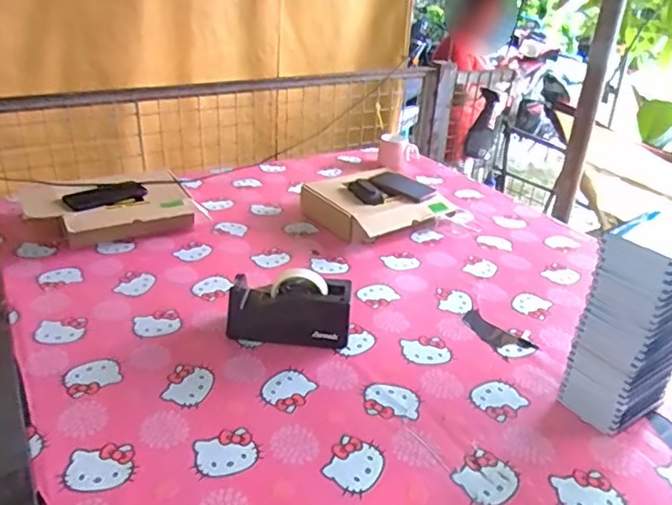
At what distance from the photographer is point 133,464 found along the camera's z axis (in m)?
0.719

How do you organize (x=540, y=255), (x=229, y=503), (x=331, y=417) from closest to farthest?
(x=229, y=503) < (x=331, y=417) < (x=540, y=255)

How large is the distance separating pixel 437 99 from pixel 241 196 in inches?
33.68

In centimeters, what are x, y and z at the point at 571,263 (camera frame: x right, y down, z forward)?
(51.7, 2.4, 125.2)

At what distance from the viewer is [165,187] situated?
4.372 ft

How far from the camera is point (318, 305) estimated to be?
3.009ft

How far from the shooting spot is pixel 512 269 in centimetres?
121.0

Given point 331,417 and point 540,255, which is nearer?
point 331,417

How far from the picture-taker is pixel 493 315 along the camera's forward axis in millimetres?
1058

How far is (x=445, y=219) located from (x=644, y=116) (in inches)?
45.10

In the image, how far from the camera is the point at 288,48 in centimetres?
204.6

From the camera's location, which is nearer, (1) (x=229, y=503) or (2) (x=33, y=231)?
(1) (x=229, y=503)

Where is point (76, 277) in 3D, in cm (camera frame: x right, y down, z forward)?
(-50.7, 4.8, 111.5)

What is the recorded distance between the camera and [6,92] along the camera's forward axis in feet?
5.228

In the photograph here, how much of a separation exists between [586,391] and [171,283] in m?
0.737

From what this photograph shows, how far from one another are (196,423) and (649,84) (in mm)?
2501

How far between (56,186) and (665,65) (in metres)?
2.406

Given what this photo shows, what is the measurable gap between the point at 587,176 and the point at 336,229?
99.6cm

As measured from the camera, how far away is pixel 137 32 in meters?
1.705

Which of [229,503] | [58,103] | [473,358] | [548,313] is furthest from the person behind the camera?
[58,103]

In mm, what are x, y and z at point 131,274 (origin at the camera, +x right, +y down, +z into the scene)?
(-403, 43, 1124)

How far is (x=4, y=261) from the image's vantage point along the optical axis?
3.882 feet
